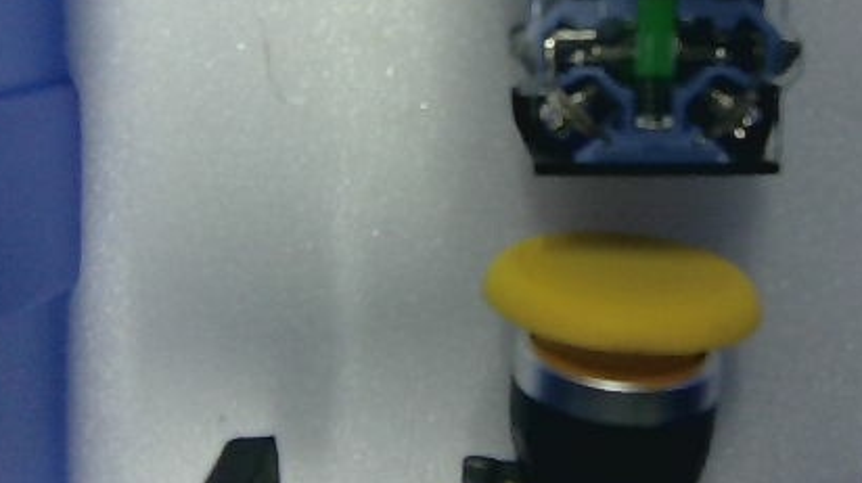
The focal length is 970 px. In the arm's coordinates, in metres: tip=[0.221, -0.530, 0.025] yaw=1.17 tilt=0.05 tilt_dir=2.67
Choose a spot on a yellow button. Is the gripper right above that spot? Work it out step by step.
Yellow button: pixel (584, 291)
Where the gripper would land: (585, 456)
Gap right in the image ≈ -0.001 m
Gap up in the image ≈ 0.034 m
Image right, in the arm's axes = (cos(yaw), sin(yaw)) = (cos(1.17), sin(1.17)) = (0.390, 0.921)
Image up, in the arm's axes = (-sin(yaw), cos(yaw)) = (-0.921, 0.390)
Move = gap right * image right + gap up * image up = -0.001 * (0.390, 0.921) + 0.034 * (-0.921, 0.390) = (-0.032, 0.012) m
New position = tip + move = (0.221, -0.530) + (-0.032, 0.012) = (0.189, -0.518) m
Length of the move = sqrt((-0.032)^2 + 0.012^2) = 0.034 m
Lined up (within 0.02 m)? 0.034 >= 0.02, so no
